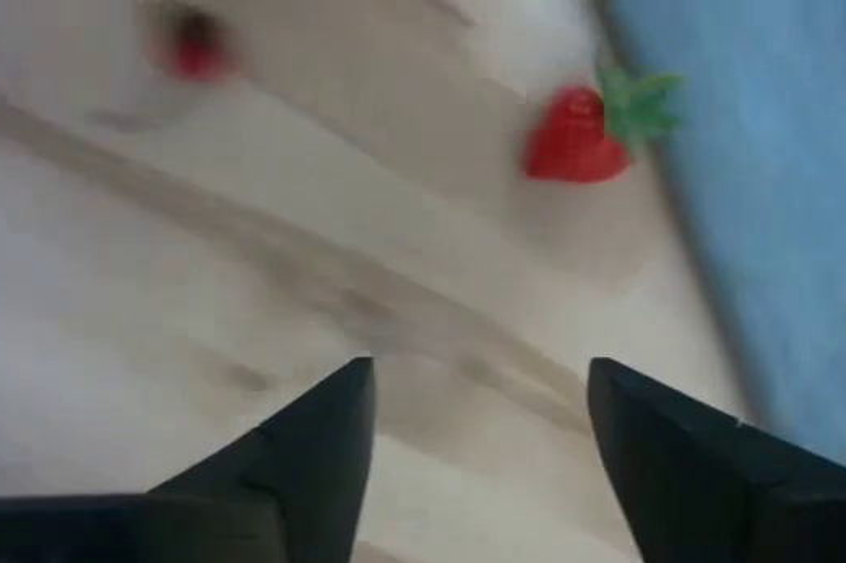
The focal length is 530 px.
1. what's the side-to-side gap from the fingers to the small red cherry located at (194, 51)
left by 93 mm
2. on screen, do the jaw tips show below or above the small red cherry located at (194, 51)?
below
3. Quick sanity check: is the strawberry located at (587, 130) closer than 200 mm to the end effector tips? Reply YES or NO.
YES
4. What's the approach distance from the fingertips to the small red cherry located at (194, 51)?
roughly 92 mm
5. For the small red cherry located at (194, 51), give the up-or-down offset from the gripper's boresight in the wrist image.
up by 69 mm
